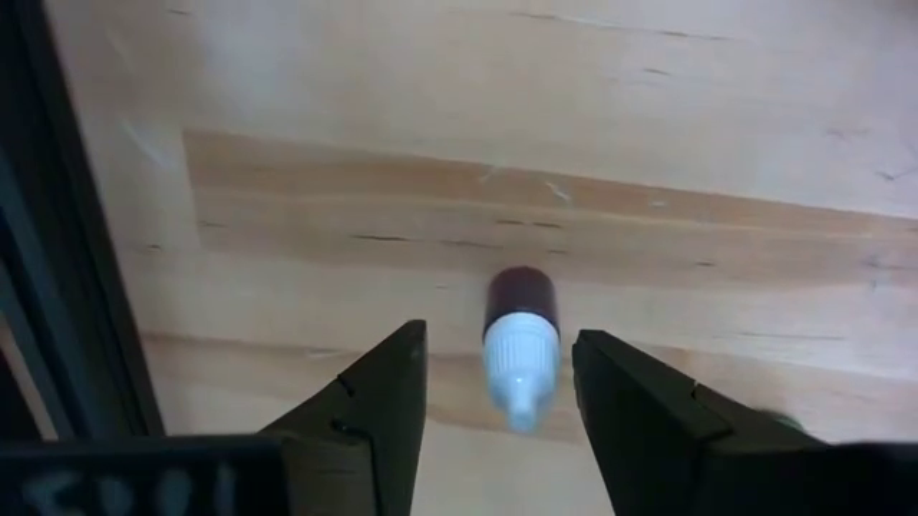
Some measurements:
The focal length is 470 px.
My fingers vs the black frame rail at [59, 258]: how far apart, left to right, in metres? left by 0.124 m
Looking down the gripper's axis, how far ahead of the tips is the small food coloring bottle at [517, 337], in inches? 0.2 in
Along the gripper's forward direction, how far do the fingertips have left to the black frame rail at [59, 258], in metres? 0.025 m
